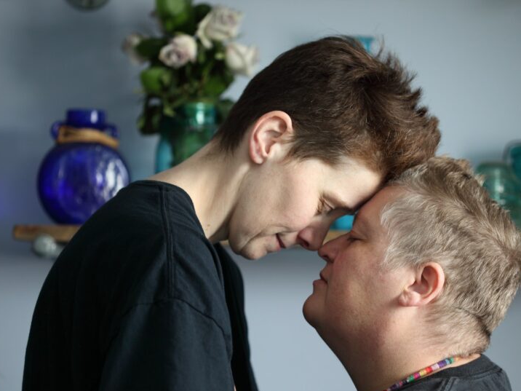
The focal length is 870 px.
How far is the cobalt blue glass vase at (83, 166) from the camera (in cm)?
193.4
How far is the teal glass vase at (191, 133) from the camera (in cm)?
193.8
